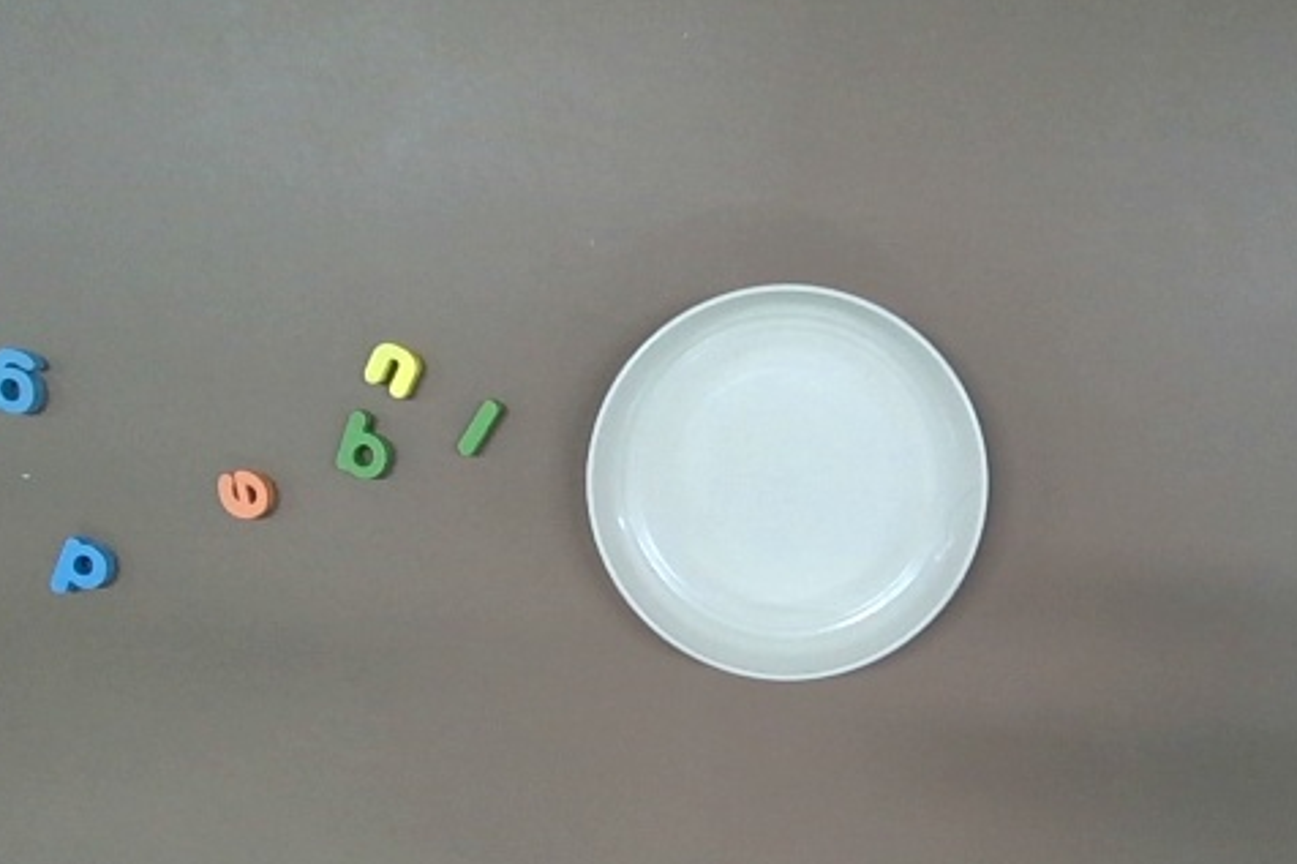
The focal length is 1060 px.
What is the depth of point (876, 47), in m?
0.495
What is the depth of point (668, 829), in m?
0.599
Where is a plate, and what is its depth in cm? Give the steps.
Pixel: (786, 475)
Edges: (587, 483), (985, 483)
Size in the image = 985 - 587 = 398 px
Physical size ≈ 19.8 cm
Distance from the camera = focal length × physical size / size in the image = 1060 × 19.8 / 398 = 52.7 cm
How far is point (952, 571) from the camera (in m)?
0.539
